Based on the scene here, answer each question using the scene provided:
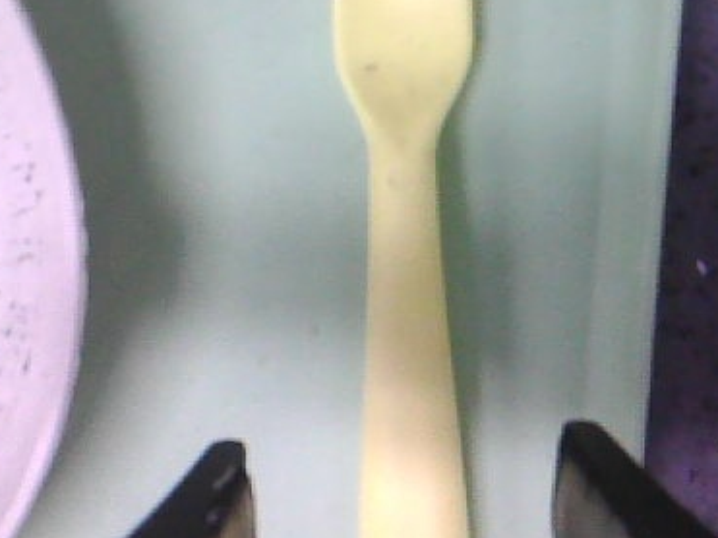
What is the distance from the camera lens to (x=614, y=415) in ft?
0.576

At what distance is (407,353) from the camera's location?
17.9 cm

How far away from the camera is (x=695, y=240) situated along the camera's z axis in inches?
7.07

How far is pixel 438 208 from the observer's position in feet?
0.590

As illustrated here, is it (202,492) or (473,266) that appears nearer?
(202,492)

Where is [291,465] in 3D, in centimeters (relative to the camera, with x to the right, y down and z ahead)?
(-1.3, 3.9, 18.9)

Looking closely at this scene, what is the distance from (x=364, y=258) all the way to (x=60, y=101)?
0.211 ft

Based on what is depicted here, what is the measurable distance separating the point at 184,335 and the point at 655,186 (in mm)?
93

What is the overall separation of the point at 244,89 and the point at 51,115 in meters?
0.038

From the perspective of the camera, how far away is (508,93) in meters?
0.176

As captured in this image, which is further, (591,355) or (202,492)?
(591,355)

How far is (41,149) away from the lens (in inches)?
6.49

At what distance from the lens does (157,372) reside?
0.616 ft

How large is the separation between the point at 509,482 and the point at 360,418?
0.032 meters

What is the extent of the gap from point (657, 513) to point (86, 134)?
0.430 feet

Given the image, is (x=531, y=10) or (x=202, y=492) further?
(x=531, y=10)

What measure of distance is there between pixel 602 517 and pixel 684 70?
0.364 ft

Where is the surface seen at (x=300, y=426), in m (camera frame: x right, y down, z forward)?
(-0.011, 0.031, 0.188)

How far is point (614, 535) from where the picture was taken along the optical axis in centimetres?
8.8

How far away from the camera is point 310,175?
181mm

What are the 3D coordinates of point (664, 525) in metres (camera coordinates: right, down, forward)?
(0.028, 0.024, 0.088)
